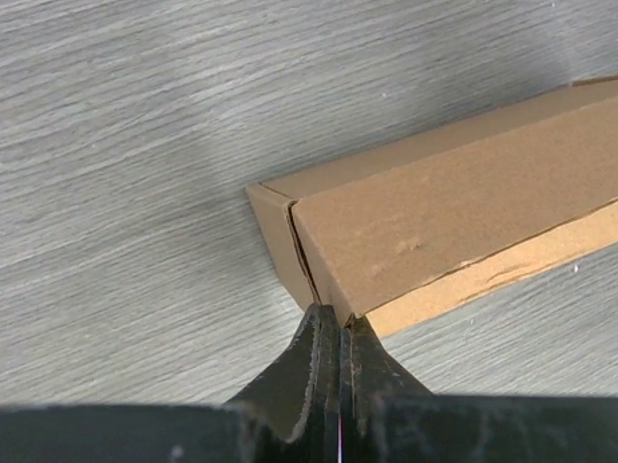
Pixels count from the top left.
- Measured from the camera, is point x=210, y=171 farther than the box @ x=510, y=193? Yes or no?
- yes
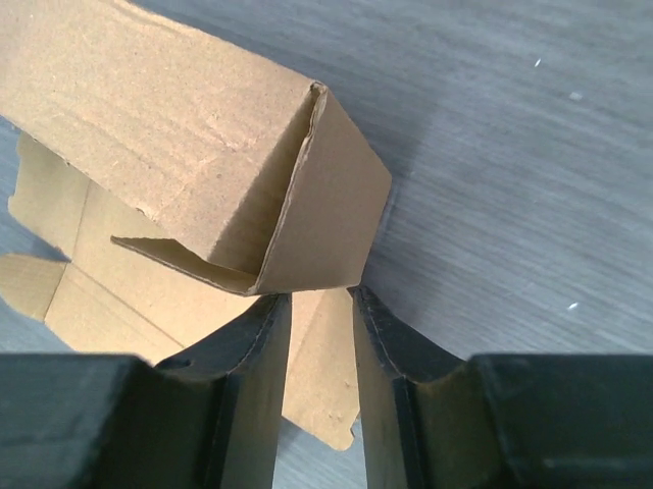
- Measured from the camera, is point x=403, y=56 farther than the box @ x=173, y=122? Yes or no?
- yes
